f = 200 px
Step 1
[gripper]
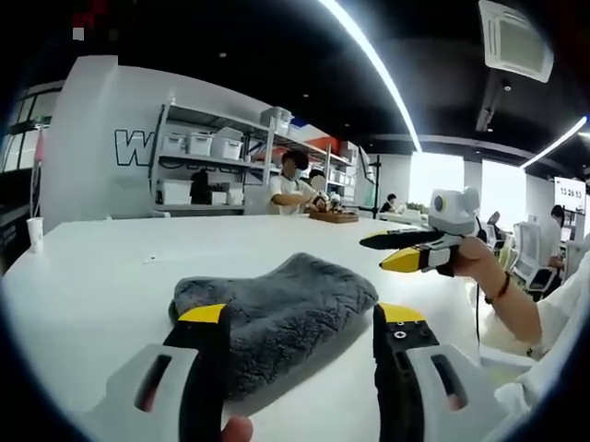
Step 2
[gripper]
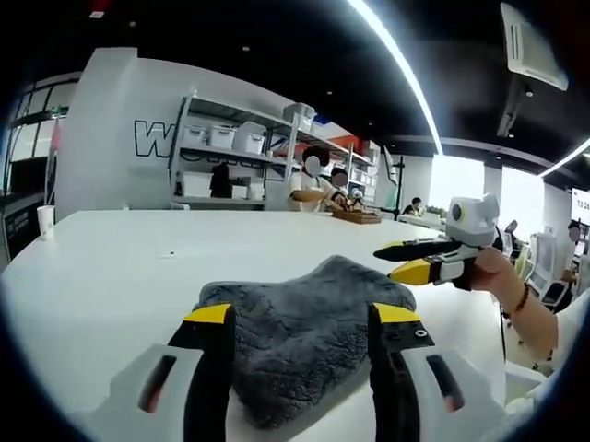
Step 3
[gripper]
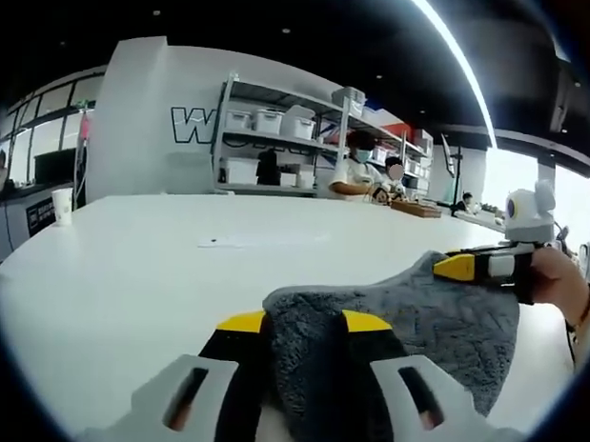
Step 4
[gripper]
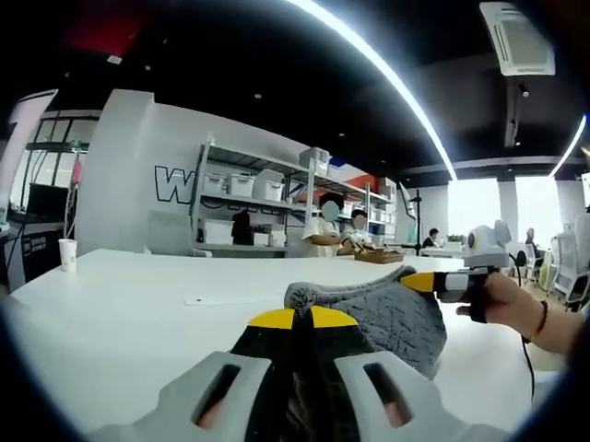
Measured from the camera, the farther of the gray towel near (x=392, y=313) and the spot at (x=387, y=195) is the spot at (x=387, y=195).
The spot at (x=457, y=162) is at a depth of 3.58 m.
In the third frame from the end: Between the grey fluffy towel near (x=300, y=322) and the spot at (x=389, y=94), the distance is 3.76 m.
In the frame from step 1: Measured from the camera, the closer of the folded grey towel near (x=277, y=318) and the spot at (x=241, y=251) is the folded grey towel near (x=277, y=318).
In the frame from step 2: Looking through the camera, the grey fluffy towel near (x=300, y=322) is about 0.16 m away.
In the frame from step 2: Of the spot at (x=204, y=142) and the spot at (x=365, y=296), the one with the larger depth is the spot at (x=204, y=142).
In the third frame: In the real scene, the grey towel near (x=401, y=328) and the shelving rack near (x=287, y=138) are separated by 2.12 m, point to point.
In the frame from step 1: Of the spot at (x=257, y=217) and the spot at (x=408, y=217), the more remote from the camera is the spot at (x=408, y=217).
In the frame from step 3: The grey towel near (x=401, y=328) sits 0.11 m from the camera.
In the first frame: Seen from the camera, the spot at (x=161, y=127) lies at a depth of 1.43 m.
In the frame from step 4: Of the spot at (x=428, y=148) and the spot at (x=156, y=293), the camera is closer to the spot at (x=156, y=293).
